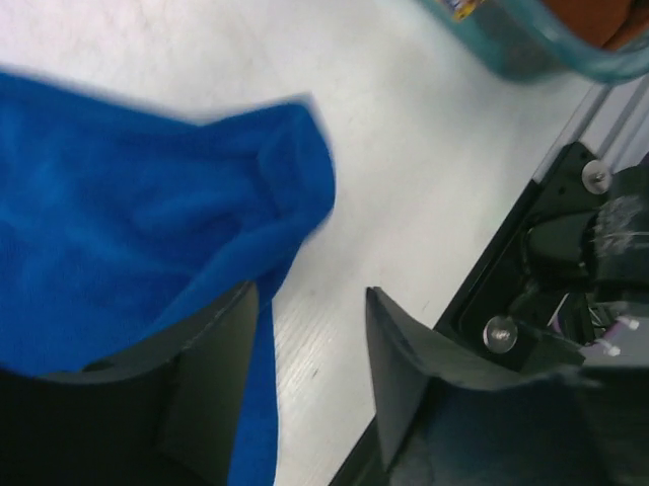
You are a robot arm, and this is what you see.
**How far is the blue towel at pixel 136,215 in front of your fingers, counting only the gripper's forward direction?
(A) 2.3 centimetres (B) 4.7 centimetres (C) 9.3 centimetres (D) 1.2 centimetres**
C

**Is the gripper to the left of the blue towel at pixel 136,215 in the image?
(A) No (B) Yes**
A

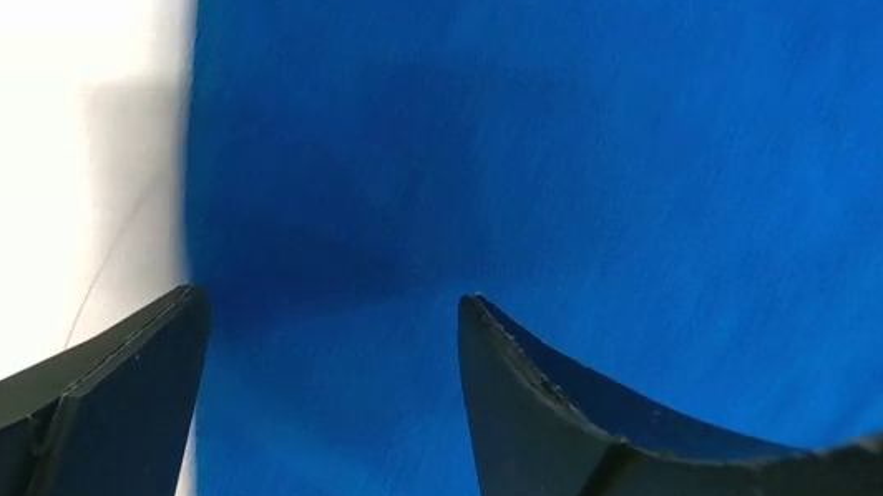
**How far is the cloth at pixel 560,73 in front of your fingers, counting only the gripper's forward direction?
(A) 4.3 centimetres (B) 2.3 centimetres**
A

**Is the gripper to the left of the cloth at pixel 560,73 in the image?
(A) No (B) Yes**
B

